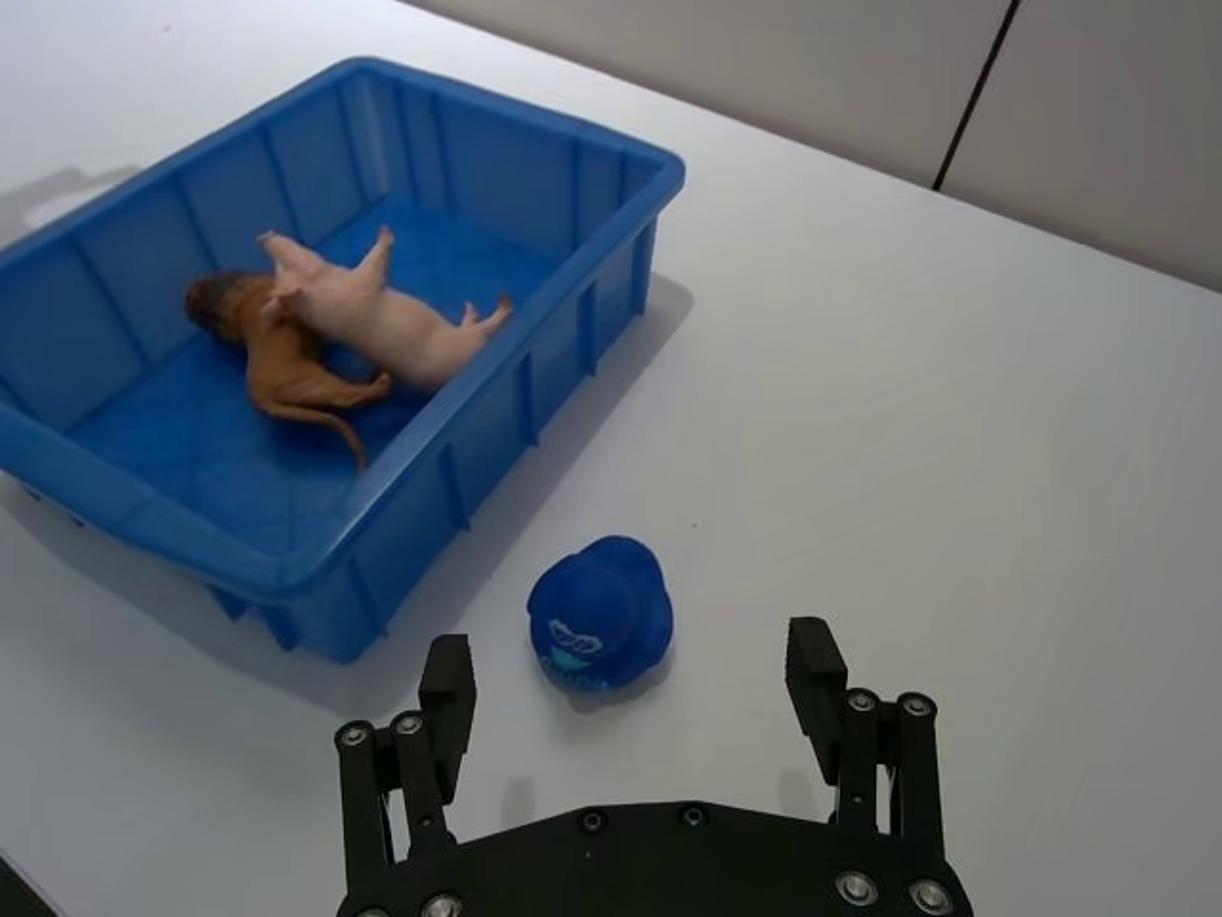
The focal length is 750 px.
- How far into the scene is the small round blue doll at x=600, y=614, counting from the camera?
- roughly 22.1 cm
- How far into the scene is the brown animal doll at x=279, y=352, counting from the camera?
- roughly 28.1 cm
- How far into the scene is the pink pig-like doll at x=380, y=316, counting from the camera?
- roughly 27.9 cm
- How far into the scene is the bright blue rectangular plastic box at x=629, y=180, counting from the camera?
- roughly 32.4 cm
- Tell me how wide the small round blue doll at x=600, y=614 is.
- roughly 4.6 cm
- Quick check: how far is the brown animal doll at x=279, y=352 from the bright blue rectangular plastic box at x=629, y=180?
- roughly 16.1 cm
